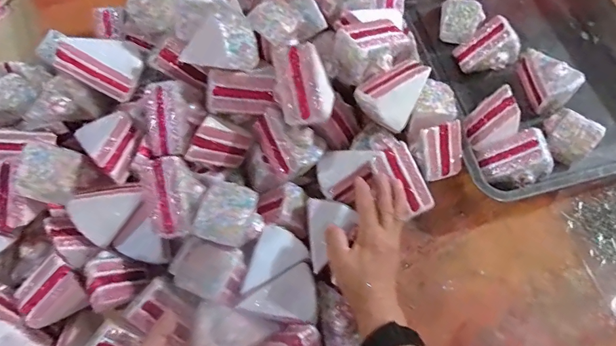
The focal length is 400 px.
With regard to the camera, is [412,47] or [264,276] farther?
[412,47]

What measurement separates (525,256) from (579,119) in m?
0.199

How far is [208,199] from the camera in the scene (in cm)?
45.5

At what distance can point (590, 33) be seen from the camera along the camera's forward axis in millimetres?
647

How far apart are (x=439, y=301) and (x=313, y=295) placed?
0.162 metres

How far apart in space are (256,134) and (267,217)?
121mm

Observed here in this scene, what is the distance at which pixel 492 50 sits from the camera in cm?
60.0

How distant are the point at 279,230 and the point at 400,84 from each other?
0.231 meters

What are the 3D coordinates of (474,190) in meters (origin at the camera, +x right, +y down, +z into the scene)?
(0.234, 0.024, 0.535)

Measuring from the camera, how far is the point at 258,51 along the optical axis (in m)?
0.523

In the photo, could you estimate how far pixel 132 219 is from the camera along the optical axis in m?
0.497

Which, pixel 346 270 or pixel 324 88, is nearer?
pixel 346 270

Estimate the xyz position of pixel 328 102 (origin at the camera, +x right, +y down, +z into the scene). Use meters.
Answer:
(0.027, -0.087, 0.490)

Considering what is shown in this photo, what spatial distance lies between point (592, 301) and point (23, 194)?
2.285 feet

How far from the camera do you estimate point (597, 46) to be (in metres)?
0.641

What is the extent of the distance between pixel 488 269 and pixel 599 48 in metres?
0.457

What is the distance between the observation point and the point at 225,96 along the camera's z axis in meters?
0.516

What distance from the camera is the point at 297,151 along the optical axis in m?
0.489

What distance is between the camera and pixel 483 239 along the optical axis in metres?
0.503

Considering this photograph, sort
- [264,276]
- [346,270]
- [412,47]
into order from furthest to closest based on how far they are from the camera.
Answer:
[412,47]
[264,276]
[346,270]

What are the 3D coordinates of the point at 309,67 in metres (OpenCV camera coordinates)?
(0.003, -0.121, 0.460)

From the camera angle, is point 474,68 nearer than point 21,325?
No

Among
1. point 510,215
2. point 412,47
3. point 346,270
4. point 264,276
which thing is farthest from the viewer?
point 412,47
